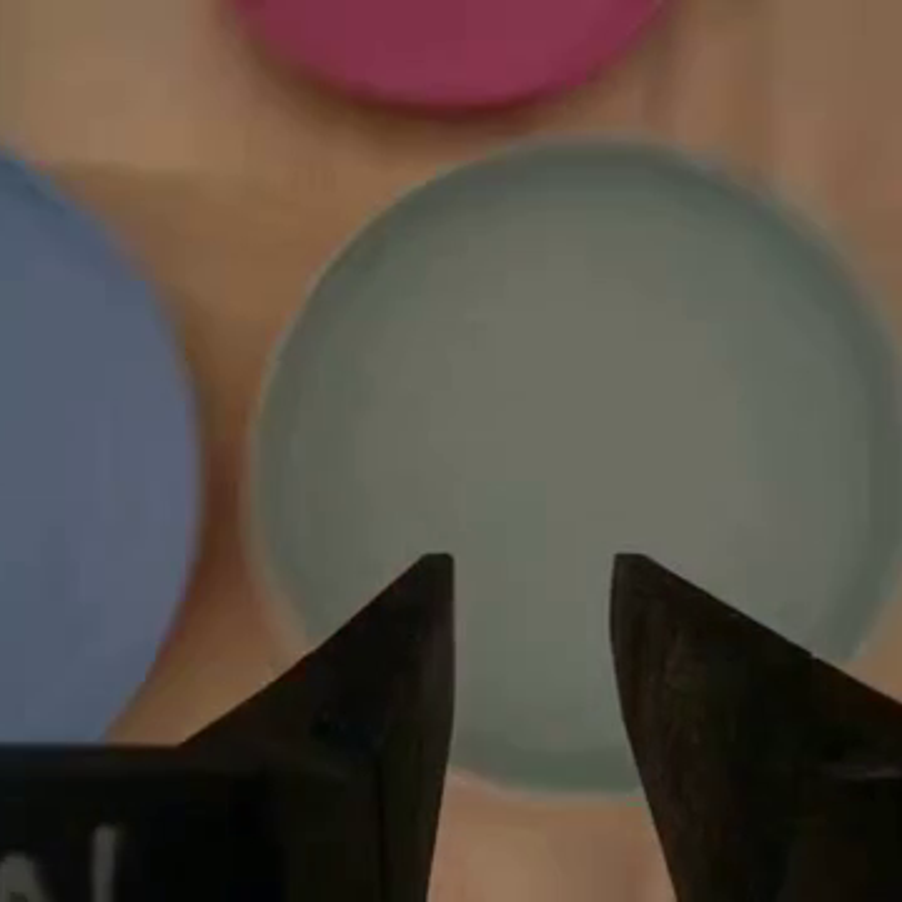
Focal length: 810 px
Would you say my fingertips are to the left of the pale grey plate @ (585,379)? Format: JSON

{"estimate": true}

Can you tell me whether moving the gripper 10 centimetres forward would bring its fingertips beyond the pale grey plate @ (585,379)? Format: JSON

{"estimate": false}

